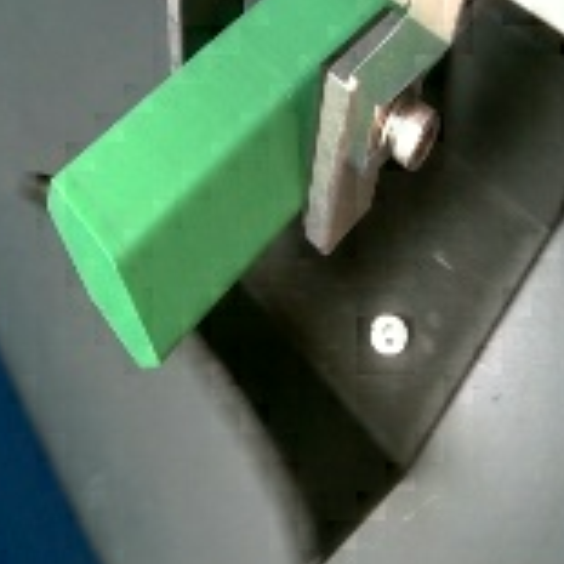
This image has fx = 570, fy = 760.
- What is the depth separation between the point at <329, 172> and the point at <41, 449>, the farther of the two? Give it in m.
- ~0.141 metres
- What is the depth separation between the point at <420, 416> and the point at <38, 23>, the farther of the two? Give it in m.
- ~0.092 metres
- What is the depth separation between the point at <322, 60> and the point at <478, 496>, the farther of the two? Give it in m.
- ~0.045 metres
